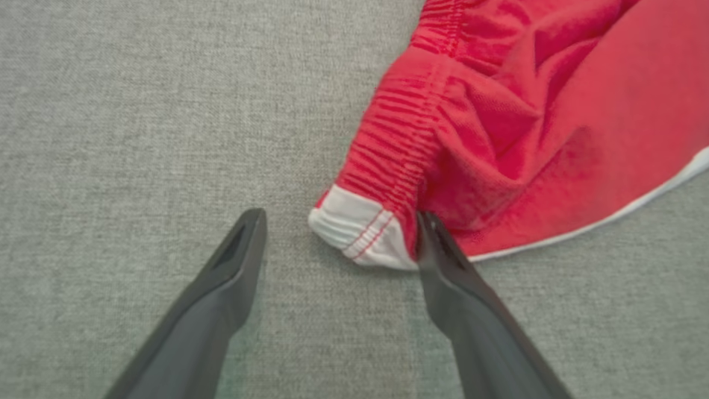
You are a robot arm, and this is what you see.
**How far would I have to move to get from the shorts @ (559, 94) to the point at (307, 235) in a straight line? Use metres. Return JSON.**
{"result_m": 0.086}

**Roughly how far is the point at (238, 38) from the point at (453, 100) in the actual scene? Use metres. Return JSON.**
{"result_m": 0.094}

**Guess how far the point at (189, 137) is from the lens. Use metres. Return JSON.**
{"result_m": 0.116}

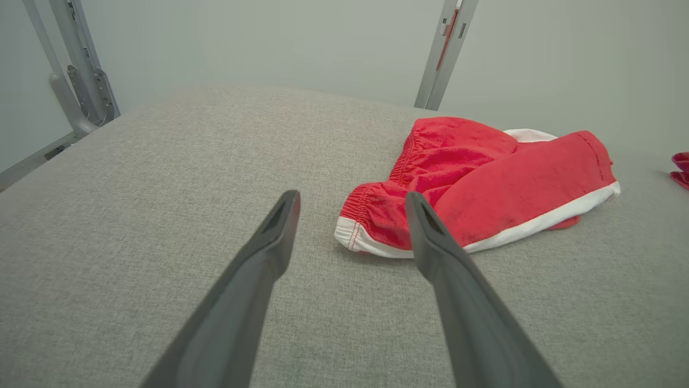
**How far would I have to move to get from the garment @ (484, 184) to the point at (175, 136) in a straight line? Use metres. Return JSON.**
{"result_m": 0.329}

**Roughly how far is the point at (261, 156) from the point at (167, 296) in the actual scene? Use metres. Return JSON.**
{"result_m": 0.157}

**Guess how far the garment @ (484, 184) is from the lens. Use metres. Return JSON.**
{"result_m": 0.226}

